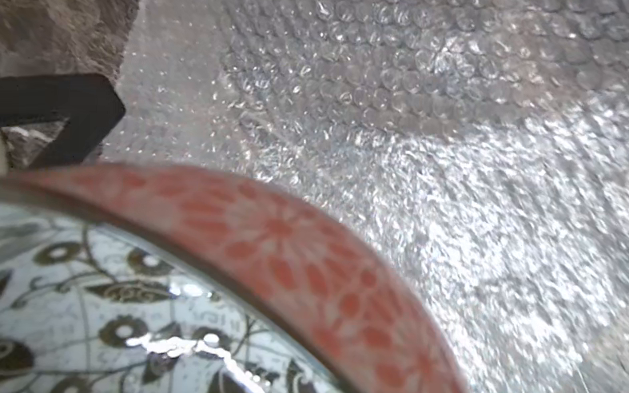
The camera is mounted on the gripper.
the surface at (608, 342) distance from lens ... 21 cm
depth of the surface at (569, 5) ... 19 cm
the surface at (585, 357) depth from viewpoint ... 22 cm
farther item, the surface at (432, 89) vs the surface at (153, 16) ... the surface at (153, 16)
relative depth the surface at (171, 158) wrt the surface at (226, 63) ... 5 cm
dist the surface at (171, 158) to the surface at (585, 357) ... 26 cm
